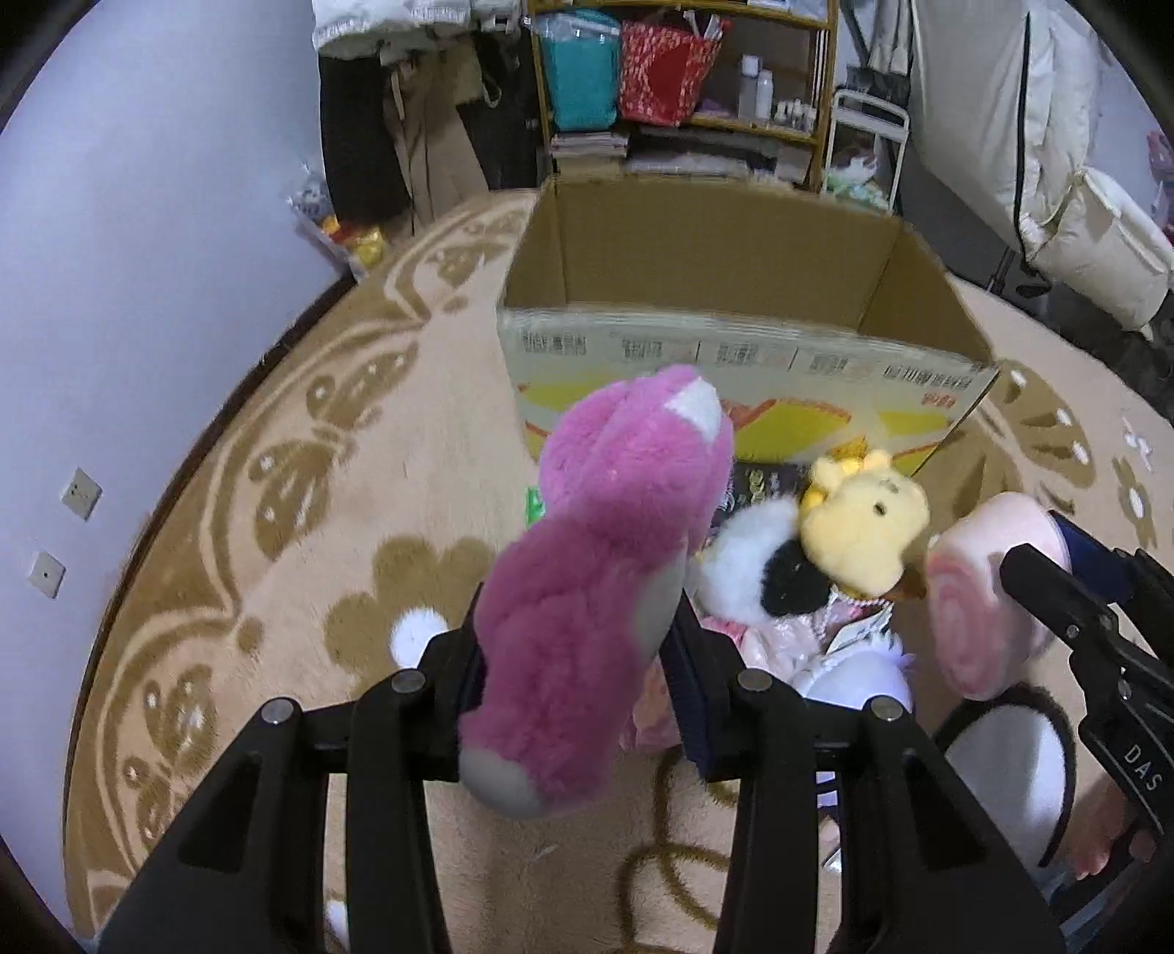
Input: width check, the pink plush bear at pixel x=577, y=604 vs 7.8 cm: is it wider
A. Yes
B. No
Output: B
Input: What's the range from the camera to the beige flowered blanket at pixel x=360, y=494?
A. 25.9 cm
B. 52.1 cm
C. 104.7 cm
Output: A
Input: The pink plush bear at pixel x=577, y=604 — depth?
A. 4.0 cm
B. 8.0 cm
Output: B
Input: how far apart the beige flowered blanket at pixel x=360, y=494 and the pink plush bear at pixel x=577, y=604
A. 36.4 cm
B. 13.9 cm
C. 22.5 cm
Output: C
